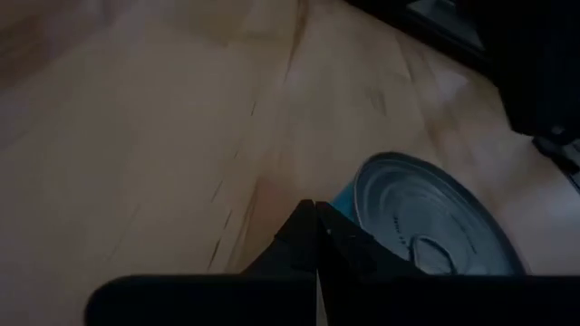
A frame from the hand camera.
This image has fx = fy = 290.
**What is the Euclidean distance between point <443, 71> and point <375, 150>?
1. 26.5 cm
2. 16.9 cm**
1

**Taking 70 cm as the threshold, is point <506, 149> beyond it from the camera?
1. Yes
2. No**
2

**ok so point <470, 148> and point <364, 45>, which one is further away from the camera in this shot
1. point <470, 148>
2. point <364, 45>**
2

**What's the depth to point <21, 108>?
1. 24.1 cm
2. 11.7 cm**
2

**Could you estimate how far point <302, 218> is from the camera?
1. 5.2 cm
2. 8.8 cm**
2

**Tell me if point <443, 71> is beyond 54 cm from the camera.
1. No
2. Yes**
1

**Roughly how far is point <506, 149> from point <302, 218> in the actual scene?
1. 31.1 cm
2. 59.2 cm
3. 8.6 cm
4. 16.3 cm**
1

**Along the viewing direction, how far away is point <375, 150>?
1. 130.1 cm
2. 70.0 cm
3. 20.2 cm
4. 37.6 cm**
3

